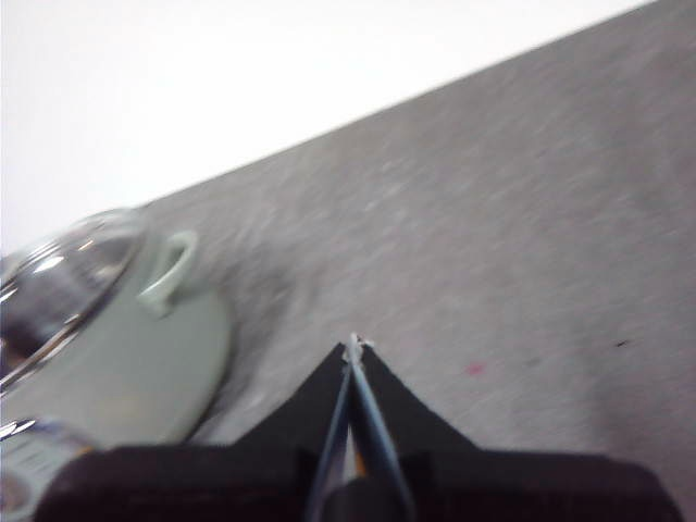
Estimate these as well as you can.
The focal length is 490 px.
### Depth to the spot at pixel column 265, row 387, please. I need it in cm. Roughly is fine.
41 cm

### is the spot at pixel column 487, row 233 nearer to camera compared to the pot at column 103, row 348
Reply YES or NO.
NO

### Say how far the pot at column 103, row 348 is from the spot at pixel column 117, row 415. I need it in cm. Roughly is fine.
5 cm

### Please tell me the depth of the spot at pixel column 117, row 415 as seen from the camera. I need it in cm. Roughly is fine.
34 cm

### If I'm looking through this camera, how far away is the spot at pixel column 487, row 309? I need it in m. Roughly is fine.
0.36 m

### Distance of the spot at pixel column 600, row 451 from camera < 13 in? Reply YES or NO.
YES

